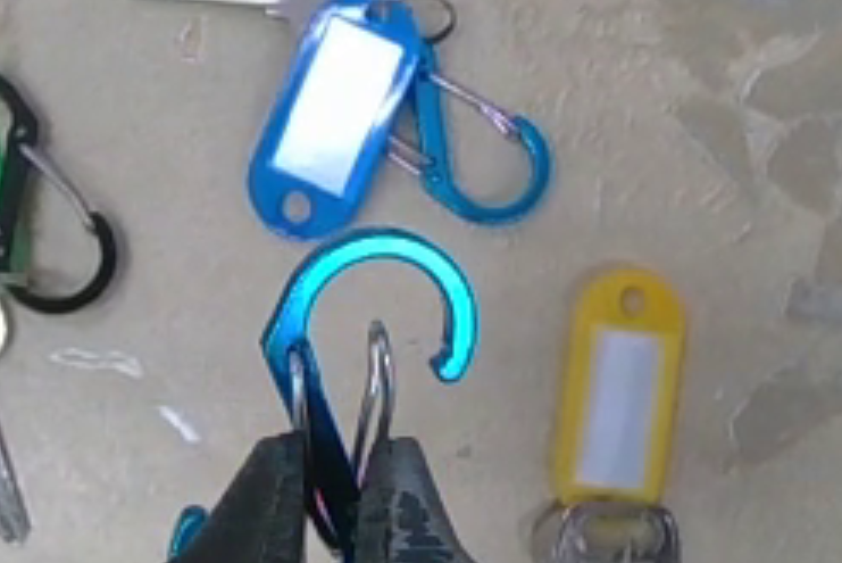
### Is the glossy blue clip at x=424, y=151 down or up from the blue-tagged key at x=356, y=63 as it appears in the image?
down

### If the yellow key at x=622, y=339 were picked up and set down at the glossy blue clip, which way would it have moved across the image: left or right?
left

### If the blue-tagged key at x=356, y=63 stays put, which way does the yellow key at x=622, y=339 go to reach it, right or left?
left

